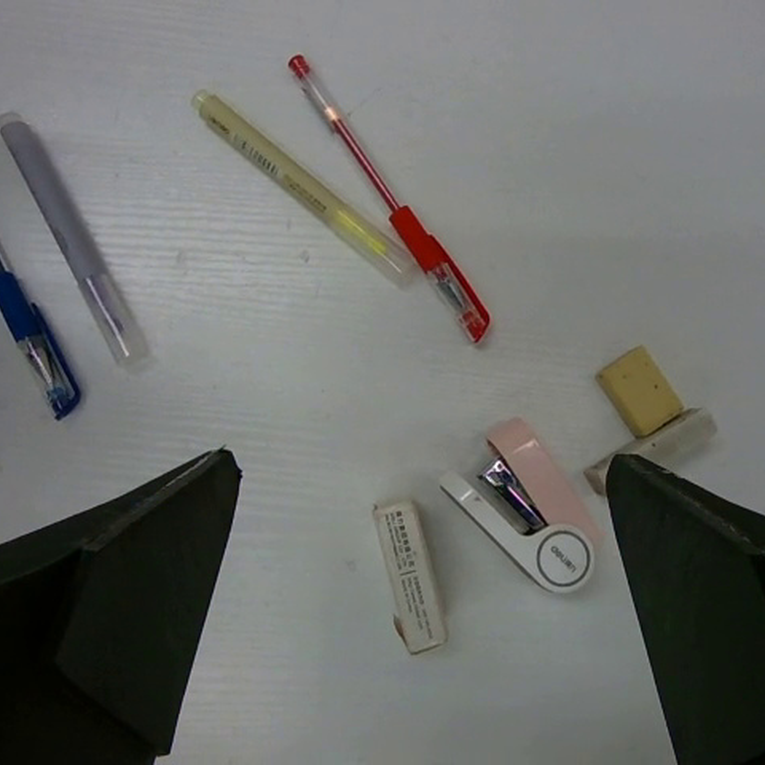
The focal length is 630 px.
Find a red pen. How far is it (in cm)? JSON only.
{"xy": [426, 247], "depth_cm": 26.4}
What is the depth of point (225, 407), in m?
0.260
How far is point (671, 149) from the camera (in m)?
0.282
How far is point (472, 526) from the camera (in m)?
0.259
